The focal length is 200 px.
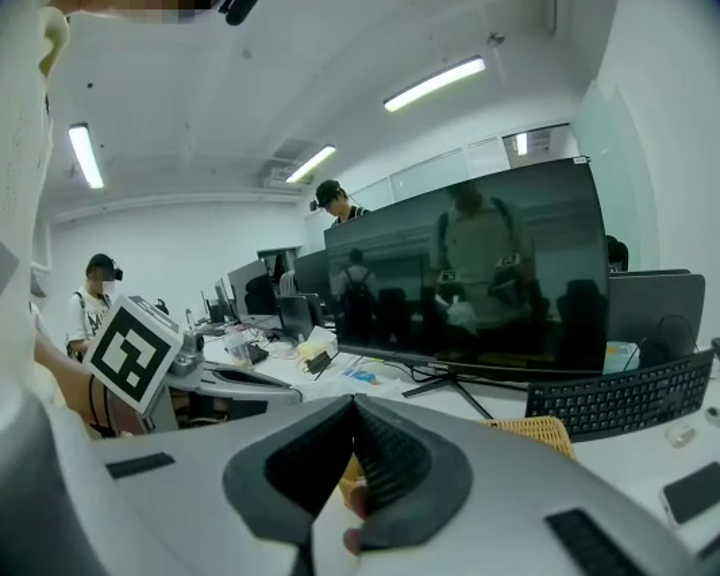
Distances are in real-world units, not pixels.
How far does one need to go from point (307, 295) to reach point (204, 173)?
12.995 feet

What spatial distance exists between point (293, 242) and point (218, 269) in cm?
175.9

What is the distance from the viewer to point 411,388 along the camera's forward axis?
0.500m

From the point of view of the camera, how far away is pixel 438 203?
1.195 feet

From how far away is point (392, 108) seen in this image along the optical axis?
6.141 ft

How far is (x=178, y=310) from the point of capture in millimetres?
2856

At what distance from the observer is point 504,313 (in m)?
0.311

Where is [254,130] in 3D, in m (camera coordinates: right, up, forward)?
(-1.591, 2.410, 2.462)

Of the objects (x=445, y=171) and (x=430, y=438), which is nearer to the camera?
(x=430, y=438)

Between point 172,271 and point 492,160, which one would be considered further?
point 172,271

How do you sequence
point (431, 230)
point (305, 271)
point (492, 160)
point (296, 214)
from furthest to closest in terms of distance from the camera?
point (296, 214)
point (492, 160)
point (305, 271)
point (431, 230)

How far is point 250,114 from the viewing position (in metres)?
2.111

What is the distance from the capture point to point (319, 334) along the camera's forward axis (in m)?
0.861

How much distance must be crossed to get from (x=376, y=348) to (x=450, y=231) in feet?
1.063

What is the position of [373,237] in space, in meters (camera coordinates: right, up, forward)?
(0.032, 0.119, 0.469)

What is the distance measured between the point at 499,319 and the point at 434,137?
2955mm

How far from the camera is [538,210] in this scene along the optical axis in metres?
0.256

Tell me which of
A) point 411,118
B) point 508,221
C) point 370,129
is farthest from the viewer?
point 370,129

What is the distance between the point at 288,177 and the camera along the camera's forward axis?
3.155 meters

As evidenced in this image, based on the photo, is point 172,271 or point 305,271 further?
point 172,271

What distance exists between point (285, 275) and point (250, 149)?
2369 millimetres

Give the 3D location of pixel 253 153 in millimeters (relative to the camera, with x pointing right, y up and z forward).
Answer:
(-1871, 2386, 2993)

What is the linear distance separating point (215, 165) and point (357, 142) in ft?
8.430
